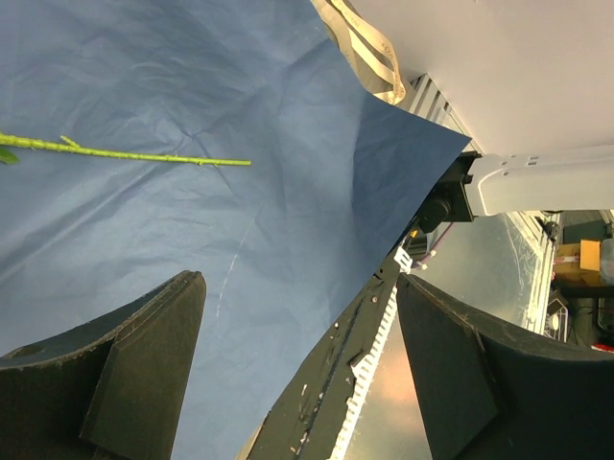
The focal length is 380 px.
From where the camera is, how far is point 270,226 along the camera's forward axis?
0.44m

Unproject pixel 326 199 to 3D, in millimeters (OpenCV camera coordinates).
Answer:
(24, -42, 491)

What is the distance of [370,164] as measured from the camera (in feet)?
1.65

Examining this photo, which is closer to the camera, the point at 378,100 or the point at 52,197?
the point at 52,197

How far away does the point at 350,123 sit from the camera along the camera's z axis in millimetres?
523

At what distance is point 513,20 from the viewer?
57.7cm

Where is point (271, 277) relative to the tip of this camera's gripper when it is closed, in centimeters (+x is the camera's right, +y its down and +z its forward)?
(-3.9, 3.4, 28.2)

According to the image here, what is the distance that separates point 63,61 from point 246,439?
0.40 metres

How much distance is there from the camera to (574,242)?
284.9 centimetres

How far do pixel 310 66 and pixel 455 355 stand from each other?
1.583ft

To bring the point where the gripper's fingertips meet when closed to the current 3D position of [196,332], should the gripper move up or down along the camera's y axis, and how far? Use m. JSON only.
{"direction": "down", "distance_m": 0.019}

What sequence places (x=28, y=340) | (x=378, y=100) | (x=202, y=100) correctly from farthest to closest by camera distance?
1. (x=378, y=100)
2. (x=202, y=100)
3. (x=28, y=340)

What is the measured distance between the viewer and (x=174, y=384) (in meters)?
0.11

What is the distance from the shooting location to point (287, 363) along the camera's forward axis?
1.395ft

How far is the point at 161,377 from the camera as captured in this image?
0.340 ft

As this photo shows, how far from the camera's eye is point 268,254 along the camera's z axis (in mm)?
434

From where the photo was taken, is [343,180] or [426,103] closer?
[343,180]

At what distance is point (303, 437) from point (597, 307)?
3.33m

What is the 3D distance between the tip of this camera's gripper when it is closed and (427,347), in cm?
5.6

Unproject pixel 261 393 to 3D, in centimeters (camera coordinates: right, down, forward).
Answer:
(-5.0, 17.3, 40.3)

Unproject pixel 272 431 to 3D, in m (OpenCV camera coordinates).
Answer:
(-0.038, 0.217, 0.406)

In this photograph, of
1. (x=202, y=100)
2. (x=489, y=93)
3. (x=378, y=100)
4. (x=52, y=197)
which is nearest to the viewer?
(x=52, y=197)

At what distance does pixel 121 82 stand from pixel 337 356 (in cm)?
38.8

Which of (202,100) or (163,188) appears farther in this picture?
(202,100)

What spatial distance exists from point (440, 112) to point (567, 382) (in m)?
0.74

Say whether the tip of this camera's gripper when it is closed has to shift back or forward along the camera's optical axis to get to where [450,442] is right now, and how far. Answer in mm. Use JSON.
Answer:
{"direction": "back", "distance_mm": 54}

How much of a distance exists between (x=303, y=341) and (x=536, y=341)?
38.1 cm
